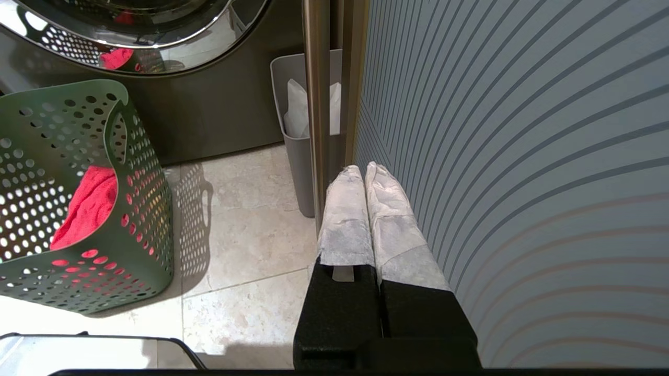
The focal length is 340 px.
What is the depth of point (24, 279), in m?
0.495
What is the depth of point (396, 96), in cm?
33.4
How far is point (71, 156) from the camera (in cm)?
75.9
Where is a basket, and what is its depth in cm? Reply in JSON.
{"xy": [131, 250], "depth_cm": 58.6}
